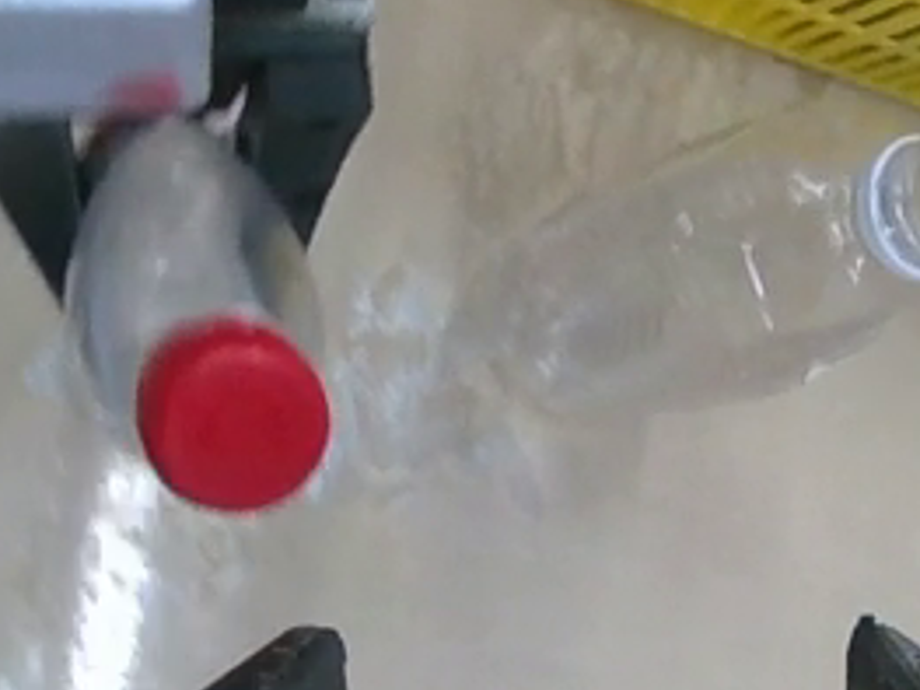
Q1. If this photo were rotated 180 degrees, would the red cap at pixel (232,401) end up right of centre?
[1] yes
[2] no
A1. [1] yes

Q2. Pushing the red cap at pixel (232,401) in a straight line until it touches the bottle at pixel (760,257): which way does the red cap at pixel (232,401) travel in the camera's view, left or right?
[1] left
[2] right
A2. [2] right

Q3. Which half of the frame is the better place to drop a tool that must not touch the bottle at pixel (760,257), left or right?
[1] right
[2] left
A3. [2] left

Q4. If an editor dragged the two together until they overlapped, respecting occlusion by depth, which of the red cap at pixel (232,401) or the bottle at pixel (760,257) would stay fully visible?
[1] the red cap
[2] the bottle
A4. [1] the red cap

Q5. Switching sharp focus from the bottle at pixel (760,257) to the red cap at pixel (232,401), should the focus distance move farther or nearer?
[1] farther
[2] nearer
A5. [2] nearer

